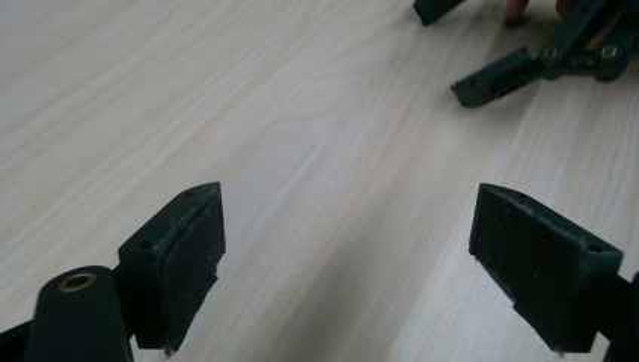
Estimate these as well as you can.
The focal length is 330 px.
- what is distance of point x=320, y=346 to the camera
[a] 14 centimeters
[b] 7 centimeters
- [a]
- I need to know which of point x=416, y=300 and point x=136, y=125 is farther from the camera.
[a] point x=136, y=125
[b] point x=416, y=300
- [a]
- Give me the depth of point x=158, y=273.
[a] 10 centimeters
[b] 6 centimeters
[c] 21 centimeters
[d] 14 centimeters
- [b]
- Is it the case that point x=562, y=288 lies farther from the camera than point x=603, y=110?
[a] Yes
[b] No
- [b]
